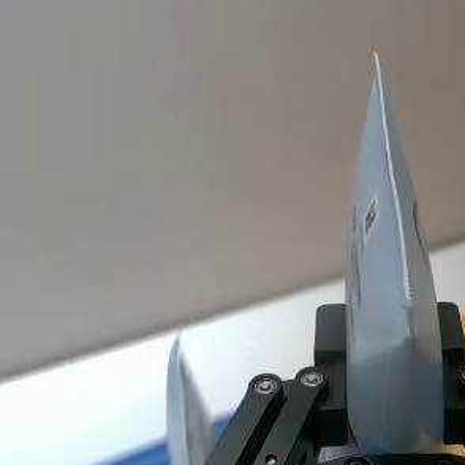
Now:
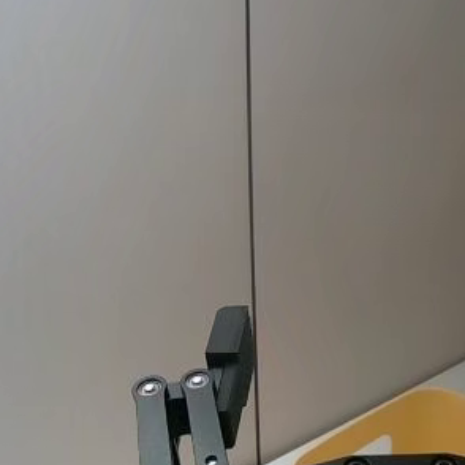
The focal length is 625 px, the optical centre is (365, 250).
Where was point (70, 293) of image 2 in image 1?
[302, 18]
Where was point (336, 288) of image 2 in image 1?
out of view
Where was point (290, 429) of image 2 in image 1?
out of view
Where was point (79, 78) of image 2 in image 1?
out of view
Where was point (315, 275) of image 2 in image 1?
out of view
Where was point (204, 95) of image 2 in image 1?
out of view
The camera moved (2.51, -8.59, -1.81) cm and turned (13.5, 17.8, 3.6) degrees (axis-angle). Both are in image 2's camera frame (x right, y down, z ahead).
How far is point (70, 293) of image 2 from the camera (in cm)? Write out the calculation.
Match in image 1: (302, 18)
Lens distortion: small
Corrected for the turn = (302, 18) rotated by (-13.5, -17.8, -3.6) degrees = (91, 174)
Shift in y = 174 - 293 = -119 px
Pixels from centre = 174 - 250 = -76 px
Depth = (focal length · move down - pixels from centre · move ahead) / shift = (625 · (-8.59) - (-76) · (-1.81)) / (-119) = (-5368.75 - 137.56) / (-119) = -5506.31 / (-119) = 46.3 cm
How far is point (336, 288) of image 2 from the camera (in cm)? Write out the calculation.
Match in image 1: out of view, so can't triangulate
Depth by eye ≈ 68.0 cm
